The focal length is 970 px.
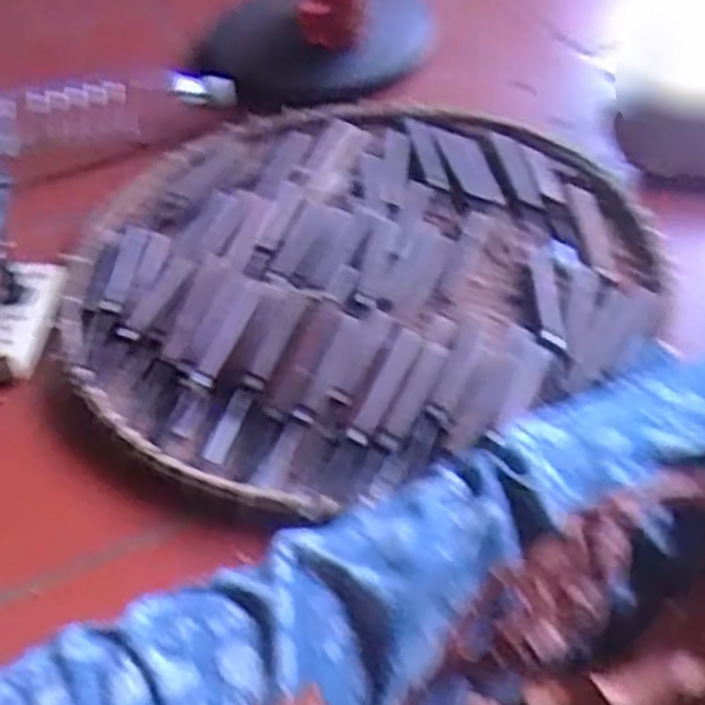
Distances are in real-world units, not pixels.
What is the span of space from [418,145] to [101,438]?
0.44 metres

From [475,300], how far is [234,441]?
24.9cm

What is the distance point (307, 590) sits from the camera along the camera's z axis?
0.50 metres

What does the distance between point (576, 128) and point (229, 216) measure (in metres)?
0.37

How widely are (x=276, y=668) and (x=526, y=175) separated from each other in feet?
2.06

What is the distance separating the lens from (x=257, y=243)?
897mm

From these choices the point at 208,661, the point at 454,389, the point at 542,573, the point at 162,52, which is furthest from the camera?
the point at 162,52

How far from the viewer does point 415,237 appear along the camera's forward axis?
881 millimetres

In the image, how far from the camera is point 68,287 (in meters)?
0.85

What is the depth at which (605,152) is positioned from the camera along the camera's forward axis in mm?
957

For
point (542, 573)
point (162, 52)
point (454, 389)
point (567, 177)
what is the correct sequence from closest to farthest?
point (542, 573) < point (454, 389) < point (567, 177) < point (162, 52)

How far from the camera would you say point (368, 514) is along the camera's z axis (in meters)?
0.56

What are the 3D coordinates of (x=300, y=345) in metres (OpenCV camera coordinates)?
(-0.041, -0.006, 0.772)

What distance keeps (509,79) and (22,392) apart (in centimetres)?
59.8

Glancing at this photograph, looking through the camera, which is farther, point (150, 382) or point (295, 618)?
point (150, 382)

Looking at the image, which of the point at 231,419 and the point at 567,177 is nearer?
the point at 231,419

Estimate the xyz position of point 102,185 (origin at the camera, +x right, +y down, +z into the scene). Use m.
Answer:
(-0.254, -0.170, 0.974)

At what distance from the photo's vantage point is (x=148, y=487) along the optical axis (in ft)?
2.39

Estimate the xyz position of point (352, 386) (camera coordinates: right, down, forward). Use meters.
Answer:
(0.000, 0.027, 0.761)

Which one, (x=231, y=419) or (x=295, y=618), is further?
(x=231, y=419)

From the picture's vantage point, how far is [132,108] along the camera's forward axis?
1.02 m

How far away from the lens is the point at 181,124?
39.88 inches

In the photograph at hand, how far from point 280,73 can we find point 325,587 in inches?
28.76
